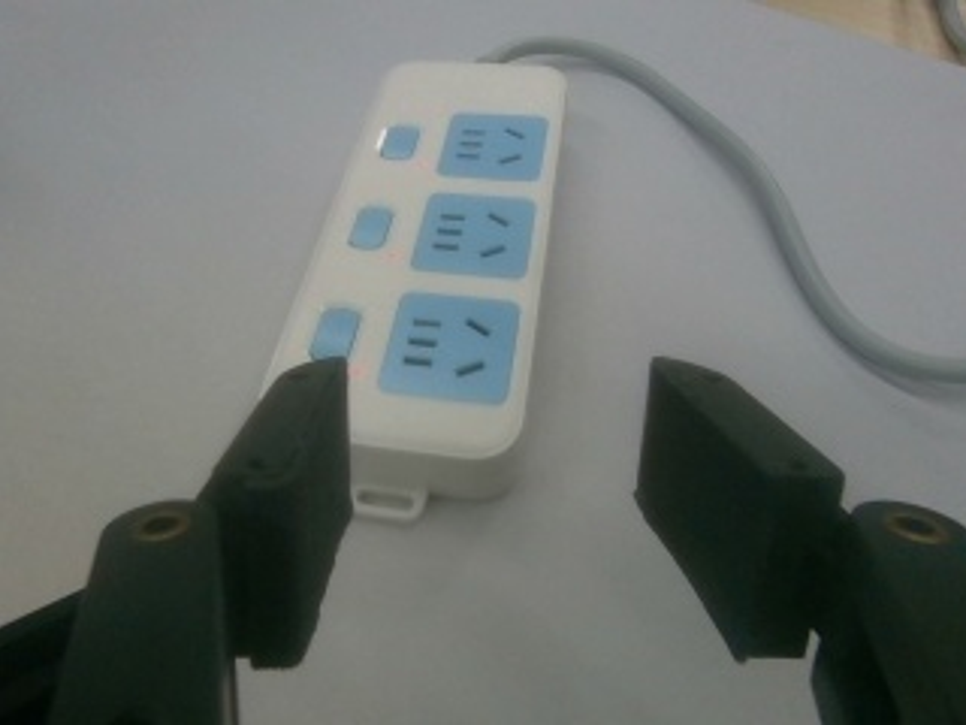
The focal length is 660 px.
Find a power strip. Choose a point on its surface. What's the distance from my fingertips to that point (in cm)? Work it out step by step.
Where the fingertips would meet: at (491, 400), depth ≈ 11.2 cm
Power strip: at (415, 306), depth ≈ 18.8 cm
Ahead = object depth − fingertip depth = 18.8 − 11.2 = 7.6 cm
Right of the fingertips ≈ -1.6 cm
Down from the fingertips ≈ -2.2 cm
Straight-line distance = √(ahead² + right² + down²) = √(7.6² + (-1.6)² + (-2.2)²) = 8.1 cm
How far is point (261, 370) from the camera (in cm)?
21.6
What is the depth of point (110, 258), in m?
0.250
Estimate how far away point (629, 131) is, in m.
0.269
